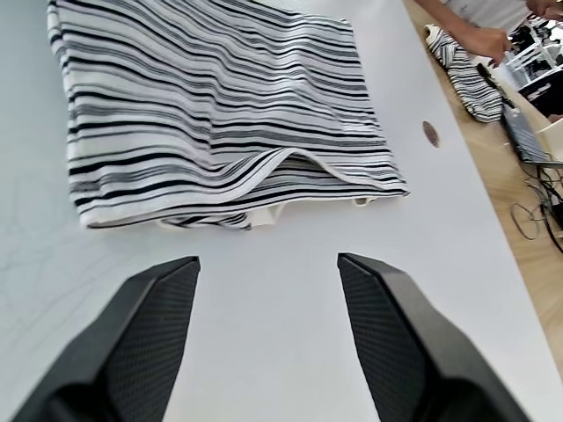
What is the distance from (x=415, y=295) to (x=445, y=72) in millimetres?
698

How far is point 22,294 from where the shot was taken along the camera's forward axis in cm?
12.7

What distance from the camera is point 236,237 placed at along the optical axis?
18.7cm

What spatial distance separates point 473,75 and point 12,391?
86.7cm

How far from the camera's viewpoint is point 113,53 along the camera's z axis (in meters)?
0.163

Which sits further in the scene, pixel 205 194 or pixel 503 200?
pixel 503 200

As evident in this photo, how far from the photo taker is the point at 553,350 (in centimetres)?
38.1

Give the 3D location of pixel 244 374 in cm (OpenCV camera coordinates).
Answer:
(-2.1, 8.7, 15.9)

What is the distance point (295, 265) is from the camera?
0.668ft

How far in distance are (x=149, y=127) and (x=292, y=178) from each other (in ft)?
0.344

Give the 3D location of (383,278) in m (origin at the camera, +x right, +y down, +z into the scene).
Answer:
(0.028, 0.013, 0.072)

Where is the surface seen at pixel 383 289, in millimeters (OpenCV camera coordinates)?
(27, 16, 69)

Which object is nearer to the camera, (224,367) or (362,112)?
(224,367)

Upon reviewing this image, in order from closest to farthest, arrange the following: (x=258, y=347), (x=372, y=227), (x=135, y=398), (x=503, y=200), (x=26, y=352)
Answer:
(x=135, y=398) < (x=26, y=352) < (x=258, y=347) < (x=372, y=227) < (x=503, y=200)

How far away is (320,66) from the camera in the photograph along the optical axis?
285 millimetres

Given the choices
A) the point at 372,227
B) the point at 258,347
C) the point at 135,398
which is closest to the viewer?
the point at 135,398

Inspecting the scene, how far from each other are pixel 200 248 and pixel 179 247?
0.042 feet

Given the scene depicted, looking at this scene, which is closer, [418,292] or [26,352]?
[418,292]

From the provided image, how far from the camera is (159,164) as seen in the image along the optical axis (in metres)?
0.159

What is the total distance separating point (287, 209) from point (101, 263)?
12.9 centimetres

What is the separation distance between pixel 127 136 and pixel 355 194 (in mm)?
186

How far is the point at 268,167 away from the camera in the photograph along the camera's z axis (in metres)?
0.192

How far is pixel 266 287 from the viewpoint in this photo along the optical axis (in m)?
0.186
